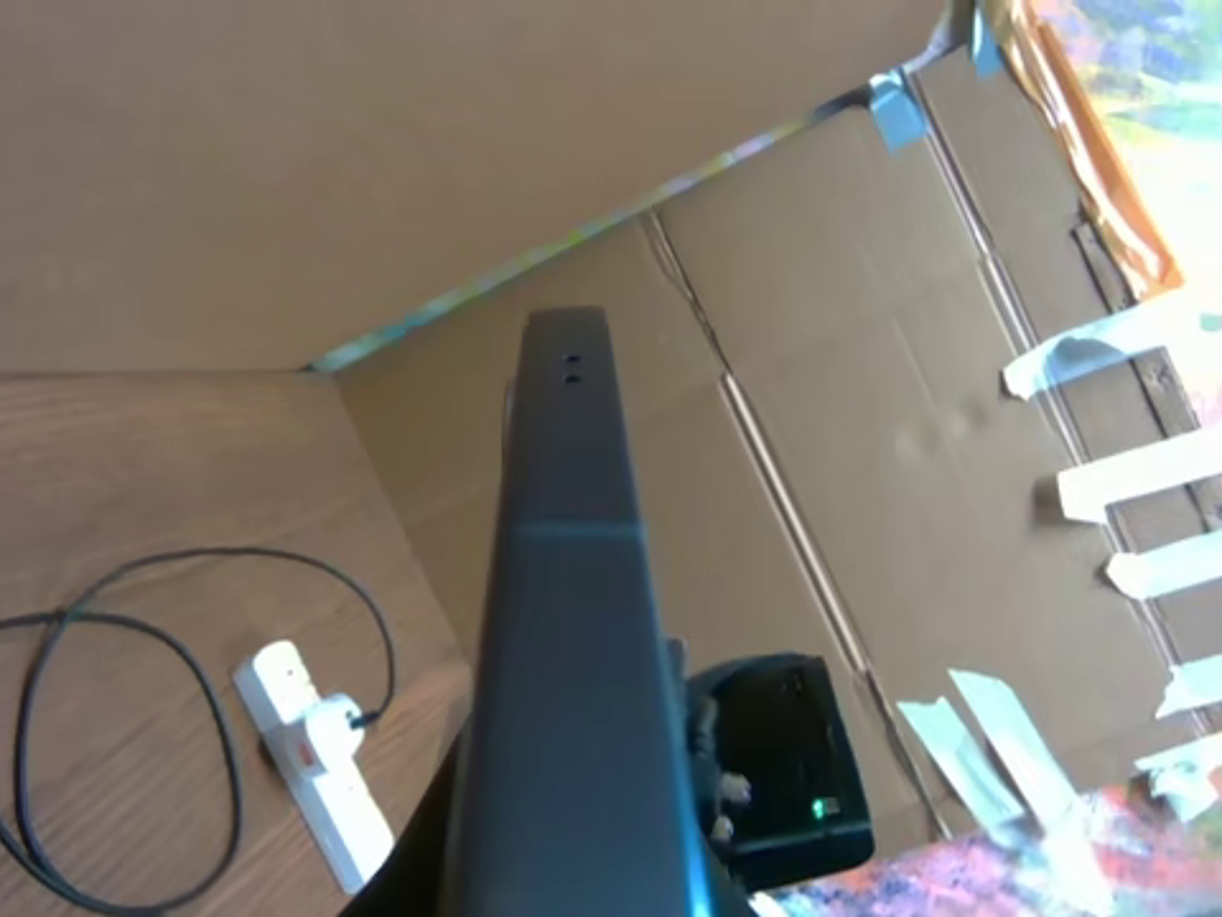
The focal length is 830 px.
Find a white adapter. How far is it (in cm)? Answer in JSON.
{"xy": [304, 722], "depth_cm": 63.3}
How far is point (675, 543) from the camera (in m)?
0.977
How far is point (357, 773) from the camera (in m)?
0.687
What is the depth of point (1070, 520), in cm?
89.6
